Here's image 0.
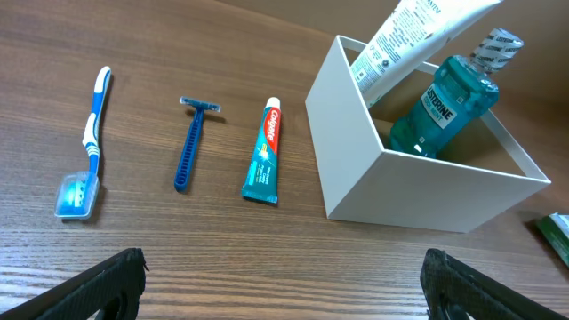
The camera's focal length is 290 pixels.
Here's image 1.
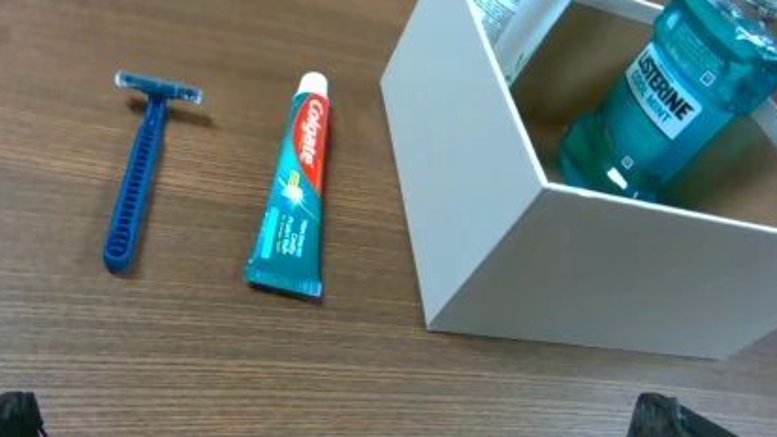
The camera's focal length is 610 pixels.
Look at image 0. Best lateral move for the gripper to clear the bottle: left.
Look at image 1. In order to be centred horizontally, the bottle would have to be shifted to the left.
